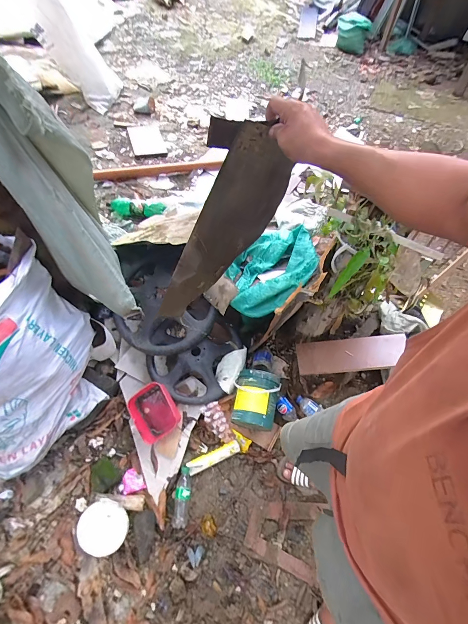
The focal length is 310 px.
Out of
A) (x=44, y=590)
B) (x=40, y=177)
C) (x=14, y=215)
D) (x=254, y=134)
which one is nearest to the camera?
(x=254, y=134)

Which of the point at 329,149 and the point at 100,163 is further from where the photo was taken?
the point at 100,163

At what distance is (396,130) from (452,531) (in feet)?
8.99

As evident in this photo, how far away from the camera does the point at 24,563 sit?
104.3 cm

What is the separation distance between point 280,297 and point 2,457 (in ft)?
3.51

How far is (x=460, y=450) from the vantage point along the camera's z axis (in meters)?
0.21

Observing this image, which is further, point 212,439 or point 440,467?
point 212,439

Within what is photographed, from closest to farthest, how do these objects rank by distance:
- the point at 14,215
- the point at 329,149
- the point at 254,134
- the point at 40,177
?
the point at 329,149 → the point at 254,134 → the point at 40,177 → the point at 14,215

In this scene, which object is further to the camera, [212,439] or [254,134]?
[212,439]

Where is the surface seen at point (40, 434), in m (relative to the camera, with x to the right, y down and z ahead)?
(-0.660, 0.420, 1.048)

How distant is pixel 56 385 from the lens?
984mm

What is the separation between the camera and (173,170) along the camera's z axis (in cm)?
206.4

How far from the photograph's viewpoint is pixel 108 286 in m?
0.92

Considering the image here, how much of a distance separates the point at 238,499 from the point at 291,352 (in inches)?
25.12

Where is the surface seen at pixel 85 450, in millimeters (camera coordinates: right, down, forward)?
(-596, 557, 1235)

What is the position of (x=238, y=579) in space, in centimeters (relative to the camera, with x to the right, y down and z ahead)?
(1.5, 93.6, 107.3)

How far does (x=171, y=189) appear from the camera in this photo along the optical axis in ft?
6.48

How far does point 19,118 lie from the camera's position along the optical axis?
24.74 inches

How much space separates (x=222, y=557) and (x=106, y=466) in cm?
54.6

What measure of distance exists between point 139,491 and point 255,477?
444 millimetres

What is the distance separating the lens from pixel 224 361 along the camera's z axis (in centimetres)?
135.7

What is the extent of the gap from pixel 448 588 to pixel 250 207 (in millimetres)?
629

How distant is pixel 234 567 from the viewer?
108.8 cm
